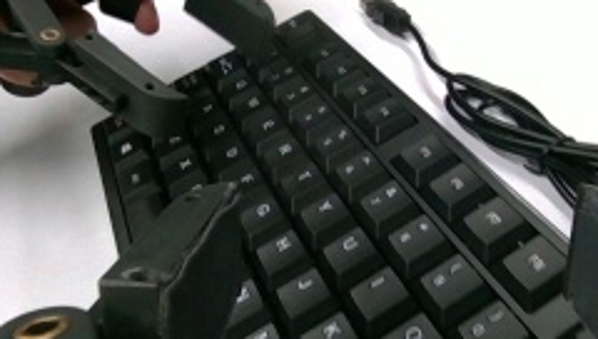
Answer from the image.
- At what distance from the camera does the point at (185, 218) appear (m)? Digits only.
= 0.085
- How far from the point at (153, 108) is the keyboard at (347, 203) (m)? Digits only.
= 0.073
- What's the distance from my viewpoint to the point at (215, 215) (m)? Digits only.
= 0.086
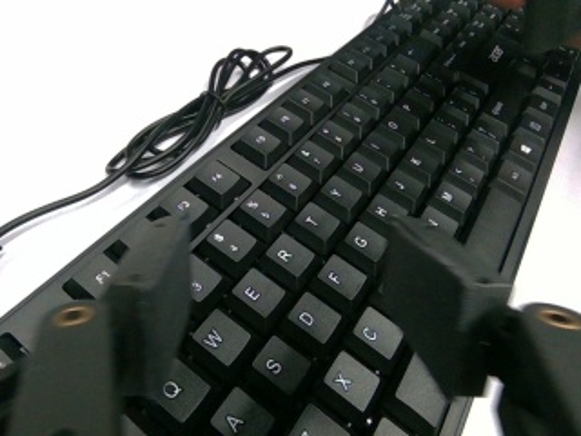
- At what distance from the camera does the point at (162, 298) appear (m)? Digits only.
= 0.070
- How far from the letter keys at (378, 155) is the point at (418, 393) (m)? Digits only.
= 0.098
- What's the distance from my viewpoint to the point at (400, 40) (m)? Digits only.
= 0.246
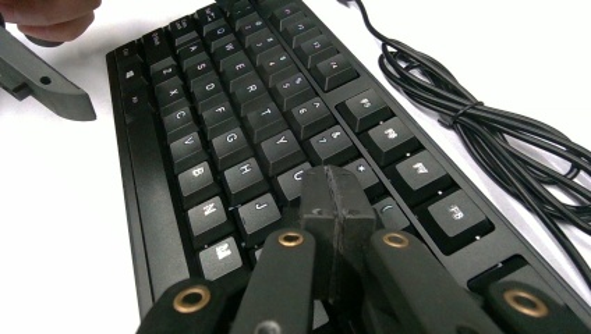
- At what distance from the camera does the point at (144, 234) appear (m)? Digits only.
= 0.124
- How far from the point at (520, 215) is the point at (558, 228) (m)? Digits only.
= 0.012
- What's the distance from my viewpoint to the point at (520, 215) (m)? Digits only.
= 0.116
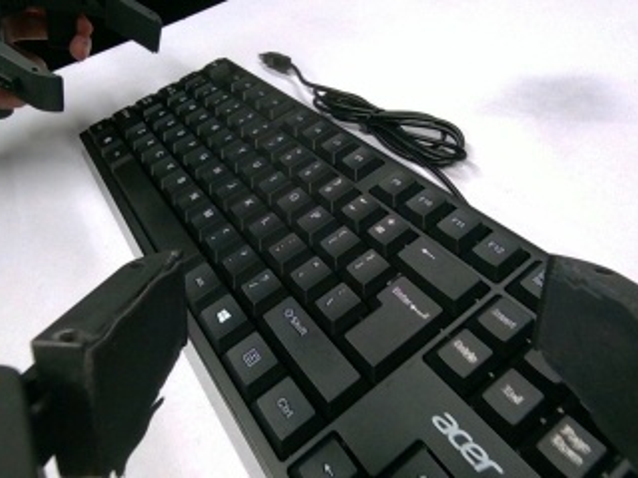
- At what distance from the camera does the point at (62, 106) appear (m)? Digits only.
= 0.233
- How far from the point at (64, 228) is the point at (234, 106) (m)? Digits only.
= 0.131
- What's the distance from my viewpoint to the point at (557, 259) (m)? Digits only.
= 0.089
